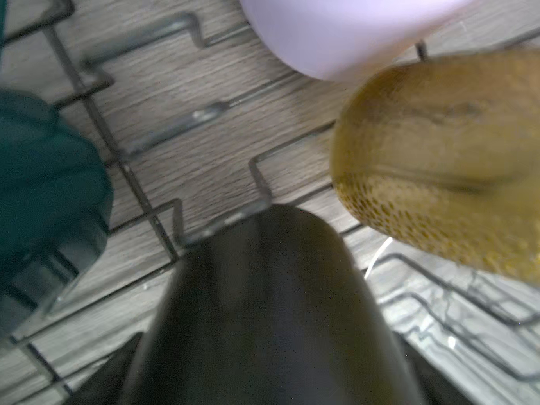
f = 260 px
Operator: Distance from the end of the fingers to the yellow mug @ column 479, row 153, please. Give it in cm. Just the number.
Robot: 8.7
